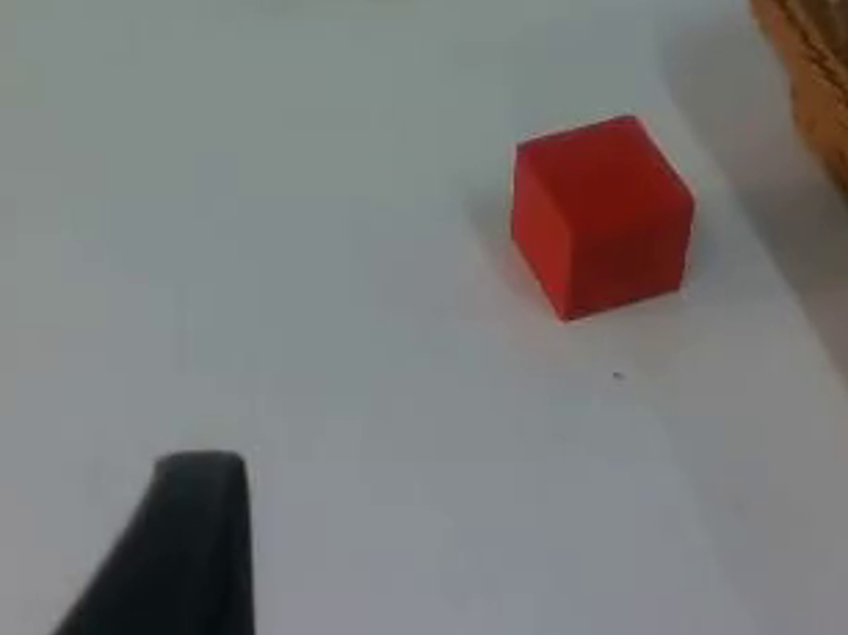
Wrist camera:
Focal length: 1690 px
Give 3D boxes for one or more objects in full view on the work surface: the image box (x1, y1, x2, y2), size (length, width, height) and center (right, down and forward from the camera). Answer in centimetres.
1. red cube: [511, 116, 693, 320], [5.2, 4.7, 4.9], [6.0, -3.2, 61.7] cm

